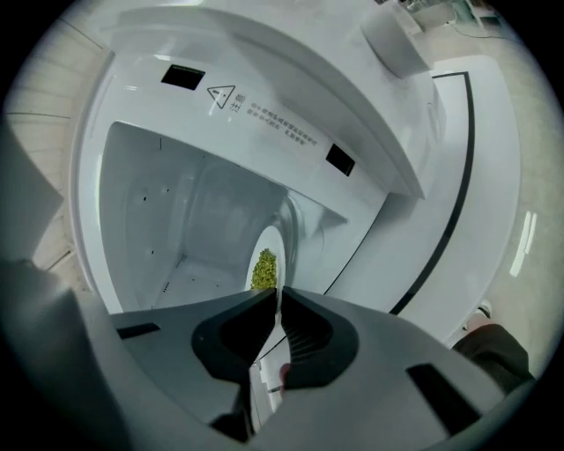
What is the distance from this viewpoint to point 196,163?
0.271 m

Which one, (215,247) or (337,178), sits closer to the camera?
(337,178)

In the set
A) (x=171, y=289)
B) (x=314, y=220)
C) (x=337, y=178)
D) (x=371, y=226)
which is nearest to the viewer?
(x=337, y=178)

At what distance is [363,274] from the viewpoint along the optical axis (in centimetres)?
11.1

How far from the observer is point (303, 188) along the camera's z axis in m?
0.089

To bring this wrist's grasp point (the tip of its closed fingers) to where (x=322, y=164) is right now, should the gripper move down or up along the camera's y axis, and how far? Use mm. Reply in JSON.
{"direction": "up", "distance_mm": 94}

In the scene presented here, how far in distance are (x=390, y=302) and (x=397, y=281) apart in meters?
0.019

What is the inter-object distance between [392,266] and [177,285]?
40.0 cm

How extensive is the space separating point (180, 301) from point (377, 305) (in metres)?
0.357

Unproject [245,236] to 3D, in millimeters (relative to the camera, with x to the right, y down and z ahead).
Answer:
(-98, 34, 351)

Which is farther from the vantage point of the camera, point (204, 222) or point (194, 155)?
point (204, 222)

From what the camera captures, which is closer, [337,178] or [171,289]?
[337,178]

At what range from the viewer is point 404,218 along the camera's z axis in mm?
92

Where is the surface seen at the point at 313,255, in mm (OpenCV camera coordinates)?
(34, 34, 142)

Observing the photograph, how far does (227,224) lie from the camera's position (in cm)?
33.5

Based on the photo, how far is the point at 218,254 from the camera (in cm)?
37.2

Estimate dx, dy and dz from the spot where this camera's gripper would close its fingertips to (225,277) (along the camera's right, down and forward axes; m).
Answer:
(-0.161, 0.104, 0.256)

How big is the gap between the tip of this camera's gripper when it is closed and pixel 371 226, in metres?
0.107

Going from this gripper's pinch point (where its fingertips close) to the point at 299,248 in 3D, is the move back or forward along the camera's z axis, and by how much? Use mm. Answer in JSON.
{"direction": "forward", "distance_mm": 49}

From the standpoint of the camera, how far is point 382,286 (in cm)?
9.4

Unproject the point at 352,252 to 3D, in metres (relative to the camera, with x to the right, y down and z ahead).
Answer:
(0.071, 0.029, 0.124)

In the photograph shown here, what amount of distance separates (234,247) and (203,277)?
0.124 meters

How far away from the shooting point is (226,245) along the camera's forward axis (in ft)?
1.183

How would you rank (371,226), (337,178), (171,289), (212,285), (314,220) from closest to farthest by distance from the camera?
(337,178)
(371,226)
(314,220)
(171,289)
(212,285)

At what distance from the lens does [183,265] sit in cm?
31.5

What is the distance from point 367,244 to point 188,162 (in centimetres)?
37.1

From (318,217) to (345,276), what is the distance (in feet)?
0.230
